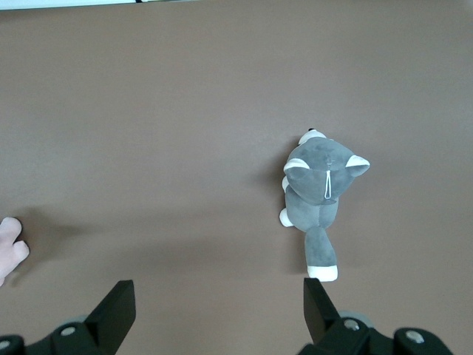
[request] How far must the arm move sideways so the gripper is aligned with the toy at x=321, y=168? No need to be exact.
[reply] 6 in right
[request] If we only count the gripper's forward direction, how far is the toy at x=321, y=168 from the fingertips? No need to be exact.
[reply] 12 in
